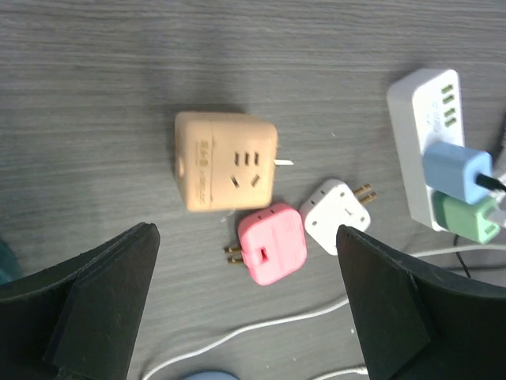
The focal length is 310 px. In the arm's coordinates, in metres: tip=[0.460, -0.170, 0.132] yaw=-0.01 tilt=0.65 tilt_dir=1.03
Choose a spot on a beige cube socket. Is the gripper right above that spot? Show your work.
Beige cube socket: pixel (225, 150)
Spot straight below the gripper: (218, 197)
Offset right in the picture ≈ 0.005 m
Offset up in the picture ≈ 0.029 m
Picture right, in the arm's axes = (cos(yaw), sin(yaw)) = (cos(-0.01), sin(-0.01)) = (1.000, -0.010)
Picture up, in the arm's axes = (-sin(yaw), cos(yaw)) = (0.010, 1.000)
Move = offset right × picture right + offset up × picture up = 0.005 × (1.000, -0.010) + 0.029 × (0.010, 1.000) = (0.005, 0.029) m
Goal = tip + move = (0.460, -0.170) + (0.005, 0.029) = (0.465, -0.141) m
Distance to move = √(0.005² + 0.029²) = 0.029 m
Lined up (within 0.02 m)? 0.029 ≥ 0.02, so no
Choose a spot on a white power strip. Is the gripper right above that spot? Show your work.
White power strip: pixel (424, 99)
Spot straight below the gripper: (218, 197)
Offset right in the picture ≈ 0.182 m
Offset up in the picture ≈ 0.056 m
Picture right, in the arm's axes = (cos(yaw), sin(yaw)) = (cos(-0.01), sin(-0.01)) = (1.000, -0.010)
Picture up, in the arm's axes = (-sin(yaw), cos(yaw)) = (0.010, 1.000)
Move = offset right × picture right + offset up × picture up = 0.182 × (1.000, -0.010) + 0.056 × (0.010, 1.000) = (0.183, 0.054) m
Goal = tip + move = (0.460, -0.170) + (0.183, 0.054) = (0.643, -0.116) m
Distance to move = √(0.183² + 0.054²) = 0.191 m
Lined up (within 0.02 m)? 0.191 ≥ 0.02, so no
